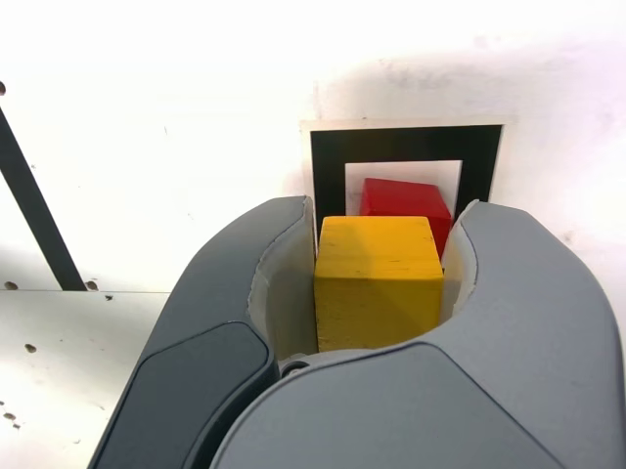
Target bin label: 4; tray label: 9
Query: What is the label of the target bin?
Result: Label 4
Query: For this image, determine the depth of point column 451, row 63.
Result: 17.9 cm from the camera.
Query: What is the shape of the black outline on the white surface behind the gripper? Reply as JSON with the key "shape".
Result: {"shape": "square"}
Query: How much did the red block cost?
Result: The photo can't show what the red block cost, so I can't tell.
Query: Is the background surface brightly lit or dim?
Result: It is brightly lit, with some areas washed out to near white.
